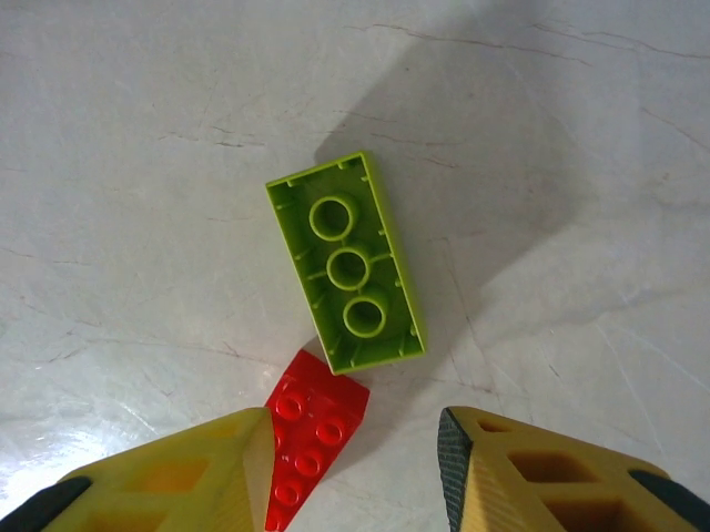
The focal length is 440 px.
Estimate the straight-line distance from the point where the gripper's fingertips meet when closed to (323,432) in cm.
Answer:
5.8

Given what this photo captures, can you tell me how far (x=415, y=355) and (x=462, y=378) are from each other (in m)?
0.04

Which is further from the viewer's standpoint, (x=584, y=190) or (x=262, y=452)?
(x=584, y=190)

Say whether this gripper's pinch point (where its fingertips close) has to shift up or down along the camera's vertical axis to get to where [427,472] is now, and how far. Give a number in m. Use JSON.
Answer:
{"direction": "down", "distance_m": 0.045}

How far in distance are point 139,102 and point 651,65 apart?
0.16 m

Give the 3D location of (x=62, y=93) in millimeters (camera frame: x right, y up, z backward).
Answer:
(-105, 64, -158)

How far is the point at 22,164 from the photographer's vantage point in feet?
0.55

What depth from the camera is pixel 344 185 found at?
0.13 metres

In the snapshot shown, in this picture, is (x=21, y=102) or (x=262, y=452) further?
(x=21, y=102)

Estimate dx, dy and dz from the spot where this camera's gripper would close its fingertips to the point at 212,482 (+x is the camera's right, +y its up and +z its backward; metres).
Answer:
(-0.021, 0.004, 0.031)

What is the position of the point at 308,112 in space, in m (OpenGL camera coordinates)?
(-0.013, 0.051, -0.143)

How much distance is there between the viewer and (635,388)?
14.7 cm

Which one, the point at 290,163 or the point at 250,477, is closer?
the point at 250,477

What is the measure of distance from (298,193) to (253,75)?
0.151ft

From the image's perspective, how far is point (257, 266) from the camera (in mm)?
161

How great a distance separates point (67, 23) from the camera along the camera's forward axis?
15.1cm

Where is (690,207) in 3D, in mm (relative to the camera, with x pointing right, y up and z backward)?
(103, 18, -130)

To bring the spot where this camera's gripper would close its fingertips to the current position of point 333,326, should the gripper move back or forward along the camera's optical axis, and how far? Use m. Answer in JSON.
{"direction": "forward", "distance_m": 0.047}

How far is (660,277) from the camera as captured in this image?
5.37 inches

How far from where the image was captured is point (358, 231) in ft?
0.43

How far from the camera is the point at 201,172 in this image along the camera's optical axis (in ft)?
0.51

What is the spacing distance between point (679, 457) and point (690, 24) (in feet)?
0.45

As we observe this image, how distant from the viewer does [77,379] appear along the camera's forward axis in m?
0.19

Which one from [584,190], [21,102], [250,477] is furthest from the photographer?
[21,102]

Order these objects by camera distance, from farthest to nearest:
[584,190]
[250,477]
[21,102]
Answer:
[21,102] > [584,190] > [250,477]

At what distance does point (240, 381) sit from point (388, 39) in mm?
136

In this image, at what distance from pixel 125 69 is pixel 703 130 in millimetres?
185
